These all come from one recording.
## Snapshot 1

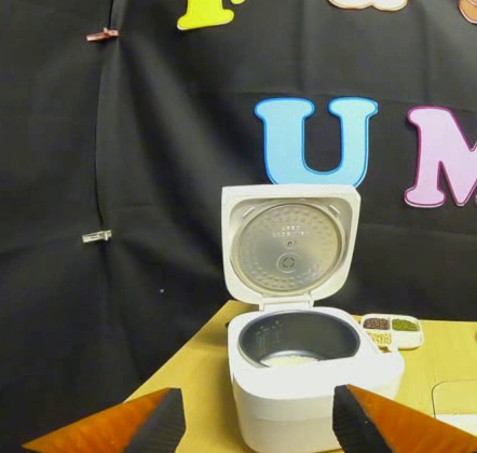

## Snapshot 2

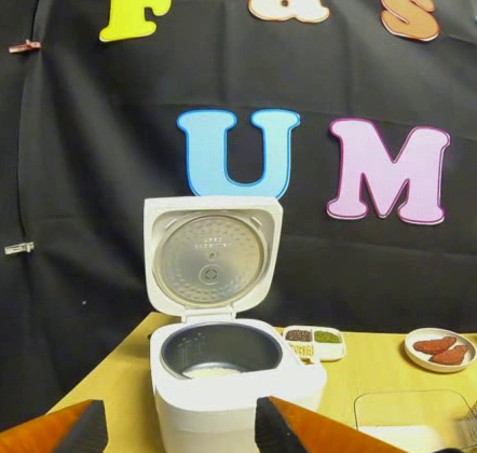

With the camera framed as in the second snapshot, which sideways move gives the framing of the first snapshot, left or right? left
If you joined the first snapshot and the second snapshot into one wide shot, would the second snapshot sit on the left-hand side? no
